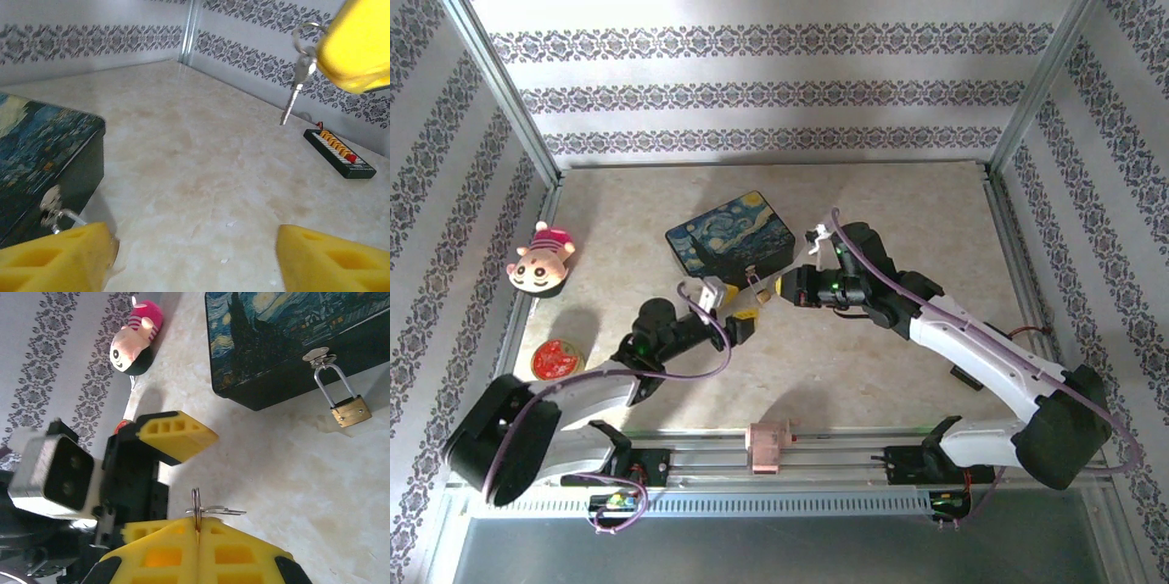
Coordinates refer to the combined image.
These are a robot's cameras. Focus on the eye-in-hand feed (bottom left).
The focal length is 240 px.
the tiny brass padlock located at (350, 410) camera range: 9.6 inches.
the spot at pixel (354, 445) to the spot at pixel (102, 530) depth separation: 3.0 inches.
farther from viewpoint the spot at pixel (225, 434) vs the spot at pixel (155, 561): The spot at pixel (225, 434).
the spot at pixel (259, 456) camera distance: 13.1 inches.
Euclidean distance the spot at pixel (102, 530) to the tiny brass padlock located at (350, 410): 10.1 inches.
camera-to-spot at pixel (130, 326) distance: 22.1 inches.
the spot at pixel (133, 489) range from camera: 8.0 inches.
